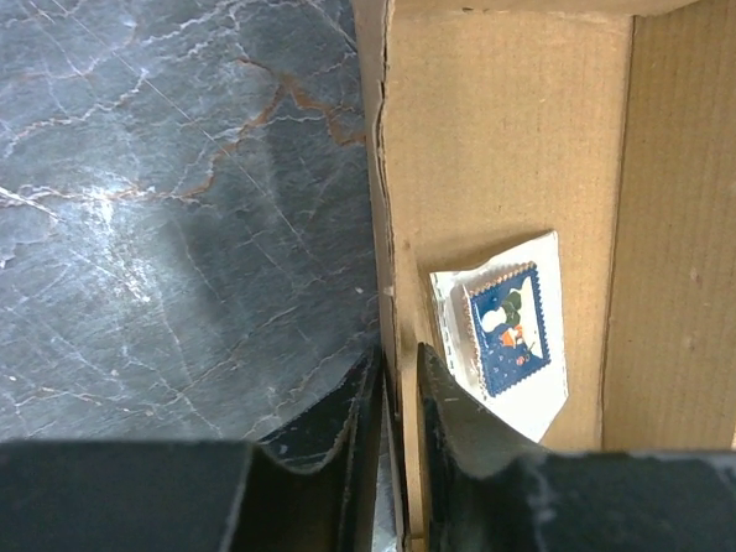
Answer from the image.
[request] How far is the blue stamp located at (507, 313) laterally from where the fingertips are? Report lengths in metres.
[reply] Right 0.035m.
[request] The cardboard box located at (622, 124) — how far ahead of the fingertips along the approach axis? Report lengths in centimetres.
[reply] 6.5cm.
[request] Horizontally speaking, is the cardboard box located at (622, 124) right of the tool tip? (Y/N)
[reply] Y.
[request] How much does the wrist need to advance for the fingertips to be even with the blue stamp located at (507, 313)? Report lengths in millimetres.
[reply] 13mm.
